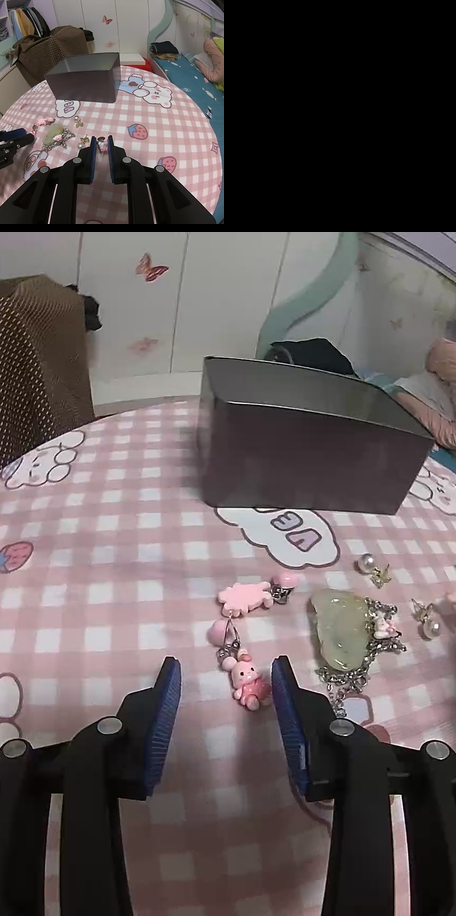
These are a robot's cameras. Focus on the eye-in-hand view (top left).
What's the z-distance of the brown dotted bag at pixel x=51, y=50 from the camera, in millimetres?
540

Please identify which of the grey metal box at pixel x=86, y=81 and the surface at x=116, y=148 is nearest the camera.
surface at x=116, y=148

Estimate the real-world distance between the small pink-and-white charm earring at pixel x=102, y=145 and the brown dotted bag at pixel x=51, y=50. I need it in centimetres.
73

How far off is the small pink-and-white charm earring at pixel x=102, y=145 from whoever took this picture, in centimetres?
13

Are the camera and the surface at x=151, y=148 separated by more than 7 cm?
Yes

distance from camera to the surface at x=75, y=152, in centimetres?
14

